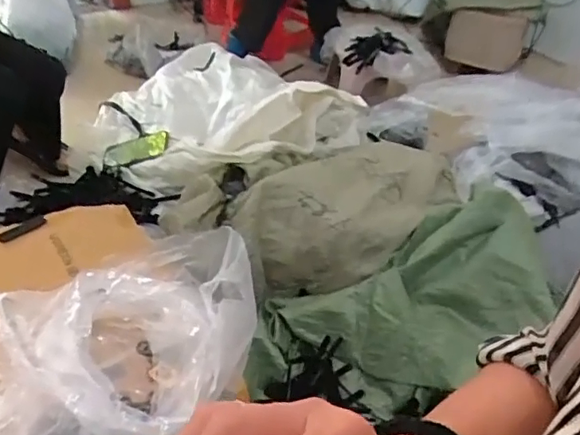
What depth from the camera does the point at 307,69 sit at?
204.2cm

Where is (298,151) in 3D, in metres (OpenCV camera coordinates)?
(0.018, -0.138, 1.134)

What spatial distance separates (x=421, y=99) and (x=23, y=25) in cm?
114.9

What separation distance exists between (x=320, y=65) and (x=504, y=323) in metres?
1.407

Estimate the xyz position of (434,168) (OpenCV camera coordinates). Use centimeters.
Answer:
(29.0, -9.8, 108.1)

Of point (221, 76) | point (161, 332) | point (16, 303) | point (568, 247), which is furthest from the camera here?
point (221, 76)

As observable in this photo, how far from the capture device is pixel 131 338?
599 millimetres

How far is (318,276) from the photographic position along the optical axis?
36.82 inches

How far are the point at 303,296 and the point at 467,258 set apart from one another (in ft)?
0.943

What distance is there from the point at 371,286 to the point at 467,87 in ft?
2.945

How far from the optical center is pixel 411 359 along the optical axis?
2.637 ft

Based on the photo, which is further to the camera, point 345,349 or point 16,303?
point 345,349

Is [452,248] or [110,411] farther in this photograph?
[452,248]

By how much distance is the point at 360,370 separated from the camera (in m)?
0.851

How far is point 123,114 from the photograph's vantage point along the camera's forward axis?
128.2cm

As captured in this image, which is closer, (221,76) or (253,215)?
(253,215)

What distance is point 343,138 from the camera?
4.080ft

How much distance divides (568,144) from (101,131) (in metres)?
1.122

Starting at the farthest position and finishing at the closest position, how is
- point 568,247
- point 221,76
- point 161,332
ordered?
1. point 221,76
2. point 568,247
3. point 161,332

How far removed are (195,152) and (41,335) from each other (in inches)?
24.23

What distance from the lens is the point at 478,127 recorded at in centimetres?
140.7

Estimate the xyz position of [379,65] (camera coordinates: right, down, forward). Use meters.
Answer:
(0.277, -0.468, 1.668)

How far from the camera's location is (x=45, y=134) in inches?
48.82
